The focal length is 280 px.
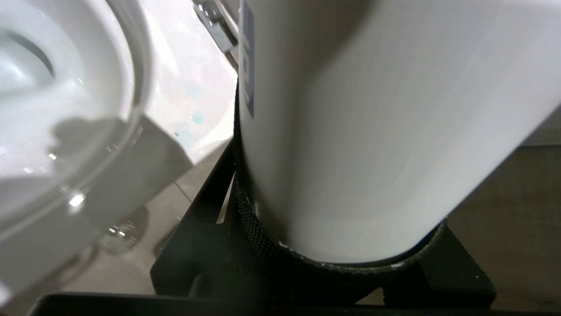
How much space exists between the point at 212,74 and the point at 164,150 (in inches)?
4.11

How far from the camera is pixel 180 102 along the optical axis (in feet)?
0.991

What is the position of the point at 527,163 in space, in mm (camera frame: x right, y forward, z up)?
(461, 514, -8)

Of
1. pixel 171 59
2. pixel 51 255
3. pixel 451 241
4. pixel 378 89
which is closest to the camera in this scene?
pixel 378 89

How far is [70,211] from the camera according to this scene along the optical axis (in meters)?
0.240

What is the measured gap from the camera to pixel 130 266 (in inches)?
25.08

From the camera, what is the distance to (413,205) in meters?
0.060

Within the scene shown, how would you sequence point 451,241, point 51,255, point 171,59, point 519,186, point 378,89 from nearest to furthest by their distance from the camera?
point 378,89, point 451,241, point 51,255, point 171,59, point 519,186

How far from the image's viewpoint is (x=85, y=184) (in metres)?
0.251

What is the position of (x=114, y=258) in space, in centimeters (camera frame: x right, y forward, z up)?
(-36.9, 61.7, -22.1)

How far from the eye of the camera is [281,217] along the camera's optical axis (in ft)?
0.226

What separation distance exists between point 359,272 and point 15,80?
490 mm

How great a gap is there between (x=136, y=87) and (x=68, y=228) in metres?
0.168

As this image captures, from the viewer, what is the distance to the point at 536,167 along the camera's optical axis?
1.666ft

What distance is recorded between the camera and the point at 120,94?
33.0 centimetres

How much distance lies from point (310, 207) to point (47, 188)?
0.328m

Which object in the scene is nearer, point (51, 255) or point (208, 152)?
point (51, 255)

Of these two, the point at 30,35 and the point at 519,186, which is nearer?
the point at 30,35

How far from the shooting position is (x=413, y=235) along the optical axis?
0.069 m

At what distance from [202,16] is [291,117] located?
31.5 centimetres

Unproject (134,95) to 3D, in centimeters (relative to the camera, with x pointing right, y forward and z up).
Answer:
(-17.2, 32.7, 7.4)

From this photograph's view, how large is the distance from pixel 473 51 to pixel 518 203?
72.0cm
